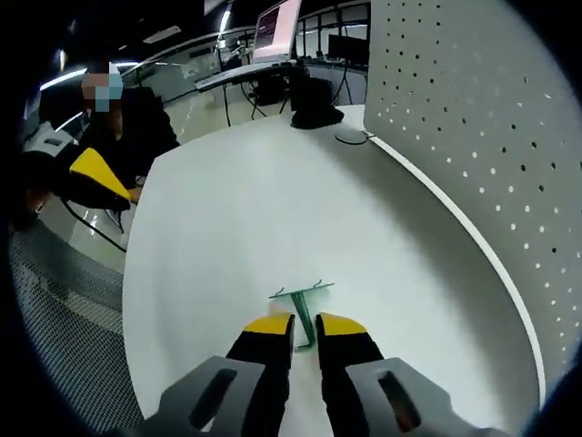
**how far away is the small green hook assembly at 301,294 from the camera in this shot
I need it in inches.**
5.1 inches.

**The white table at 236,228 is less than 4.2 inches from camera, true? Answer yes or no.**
No.

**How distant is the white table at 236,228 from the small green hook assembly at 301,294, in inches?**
3.6 inches.

